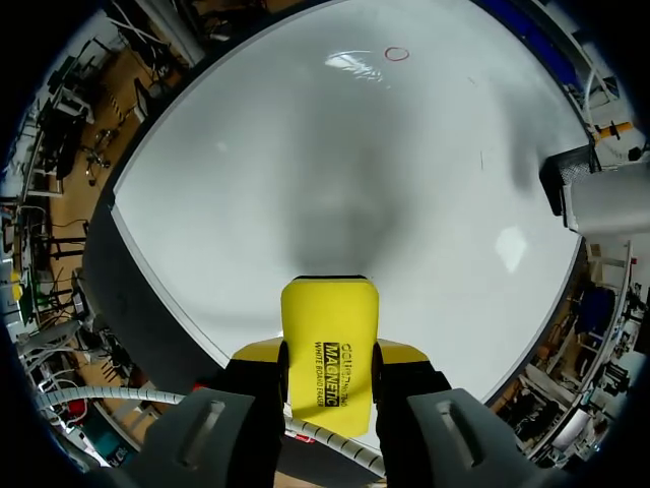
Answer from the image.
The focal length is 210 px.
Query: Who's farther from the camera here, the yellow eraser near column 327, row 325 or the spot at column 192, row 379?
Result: the spot at column 192, row 379
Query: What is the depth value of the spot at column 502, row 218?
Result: 17.6 centimetres
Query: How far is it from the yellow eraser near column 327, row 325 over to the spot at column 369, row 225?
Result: 10.4 centimetres
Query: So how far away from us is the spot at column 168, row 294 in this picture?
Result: 17.6 centimetres
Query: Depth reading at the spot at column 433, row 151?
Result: 17.2 centimetres
